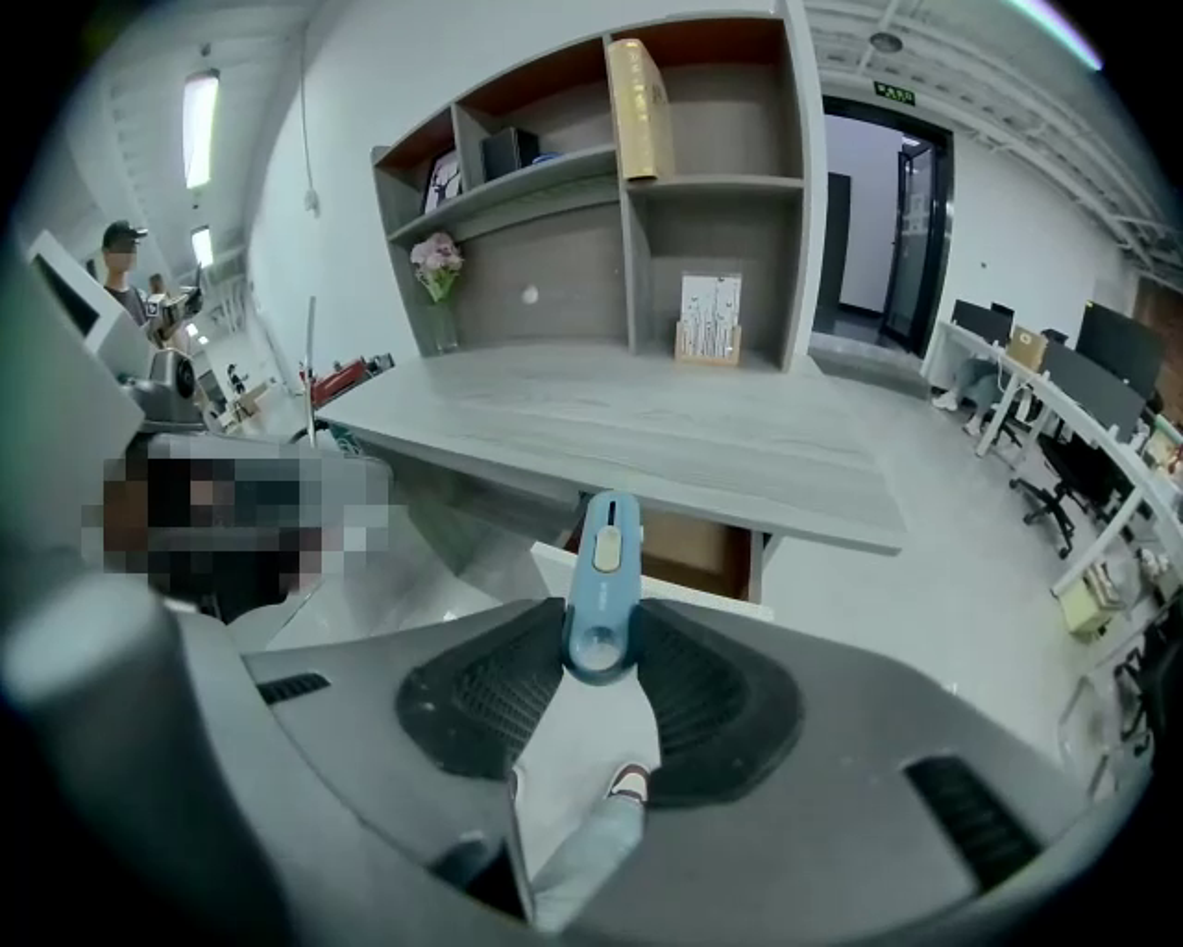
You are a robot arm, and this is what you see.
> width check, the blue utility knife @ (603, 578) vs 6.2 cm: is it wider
nope
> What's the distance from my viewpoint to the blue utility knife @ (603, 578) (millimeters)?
125 mm
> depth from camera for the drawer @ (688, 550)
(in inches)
12.3 in
